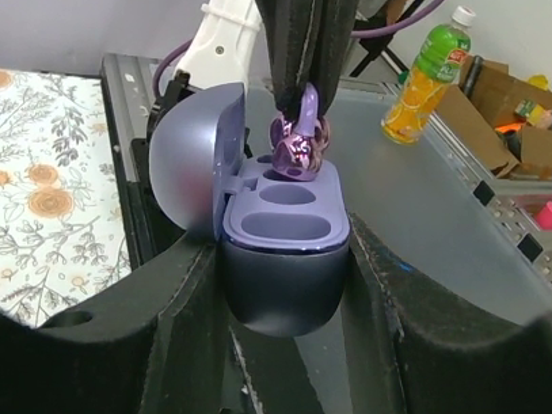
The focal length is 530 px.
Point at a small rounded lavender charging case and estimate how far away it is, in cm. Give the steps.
Location: (278, 228)
Edge pixels: (187, 99), (333, 312)
Span in the image = sqrt((333 - 187)^2 + (312 - 99)^2) = 258 px
Physical span ≈ 5.5 cm
Distance = focal length * physical span / span in the image = 530 * 5.5 / 258 = 11.3 cm
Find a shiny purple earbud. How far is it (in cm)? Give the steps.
Location: (299, 144)
Edge pixels: (270, 133), (328, 133)
Span in the image = 328 - 270 = 58 px
Physical span ≈ 1.6 cm
Distance = focal length * physical span / span in the image = 530 * 1.6 / 58 = 14.6 cm
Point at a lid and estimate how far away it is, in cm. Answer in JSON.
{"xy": [197, 141], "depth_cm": 10.6}
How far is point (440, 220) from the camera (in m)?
0.707
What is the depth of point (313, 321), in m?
0.109
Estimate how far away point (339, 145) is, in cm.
76.9
